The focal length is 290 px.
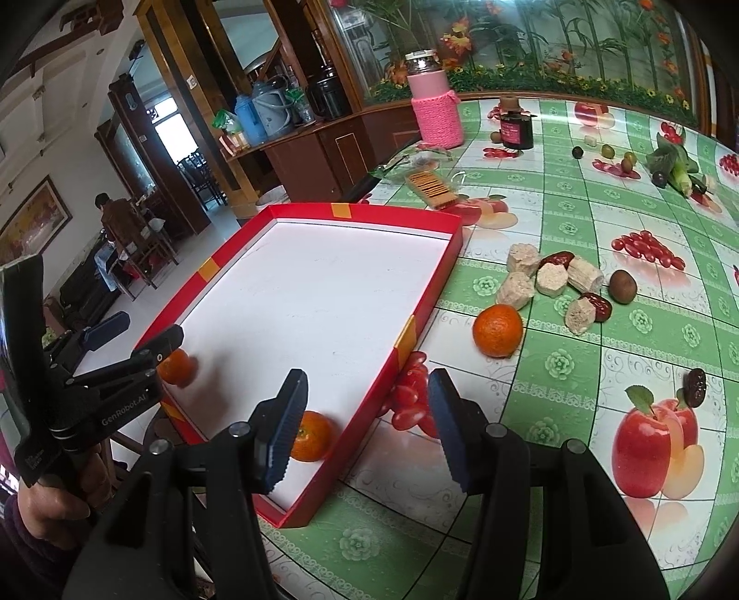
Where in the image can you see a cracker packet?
(432,187)

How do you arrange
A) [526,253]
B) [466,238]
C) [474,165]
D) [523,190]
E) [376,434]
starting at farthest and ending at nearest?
[474,165] > [523,190] > [466,238] > [526,253] > [376,434]

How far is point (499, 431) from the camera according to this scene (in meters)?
0.07

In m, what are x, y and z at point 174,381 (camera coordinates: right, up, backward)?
(-0.171, -0.069, -0.205)

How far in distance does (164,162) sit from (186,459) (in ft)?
12.62

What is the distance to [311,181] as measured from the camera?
58.25 inches

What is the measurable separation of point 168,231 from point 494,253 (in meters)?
4.23

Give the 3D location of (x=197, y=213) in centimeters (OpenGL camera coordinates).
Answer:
(-217.4, 117.7, -306.1)

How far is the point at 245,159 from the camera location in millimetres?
1709

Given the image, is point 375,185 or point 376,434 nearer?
point 376,434

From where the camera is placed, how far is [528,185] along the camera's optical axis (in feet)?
0.94

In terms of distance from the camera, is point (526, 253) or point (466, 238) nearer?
point (526, 253)

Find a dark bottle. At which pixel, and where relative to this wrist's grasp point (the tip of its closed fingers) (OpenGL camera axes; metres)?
[517,125], offset (0.238, 0.321, -0.209)

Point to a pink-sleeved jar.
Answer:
(437, 109)

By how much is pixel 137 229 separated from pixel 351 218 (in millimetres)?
3146

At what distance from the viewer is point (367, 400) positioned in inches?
5.74

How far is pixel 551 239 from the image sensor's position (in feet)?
0.71

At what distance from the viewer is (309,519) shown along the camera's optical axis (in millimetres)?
127

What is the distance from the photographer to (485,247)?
0.24 metres

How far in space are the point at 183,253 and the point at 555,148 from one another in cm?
355.8

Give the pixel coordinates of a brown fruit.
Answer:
(623, 287)
